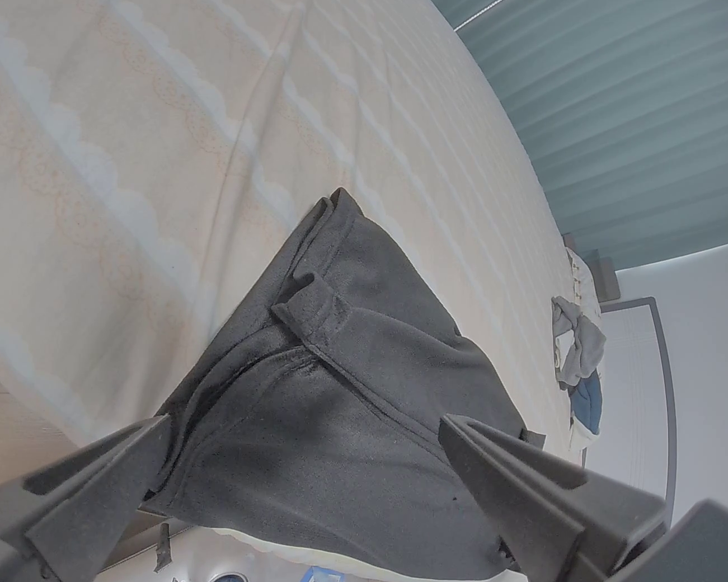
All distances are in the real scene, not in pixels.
**What's the spatial distance between point (315, 78) and point (224, 471)?**
about 268 mm

**Need depth of point (168, 244) from the camera.**
about 105 mm

**Length of the straight line joining point (336, 462) and point (524, 152)?**
about 1370 mm

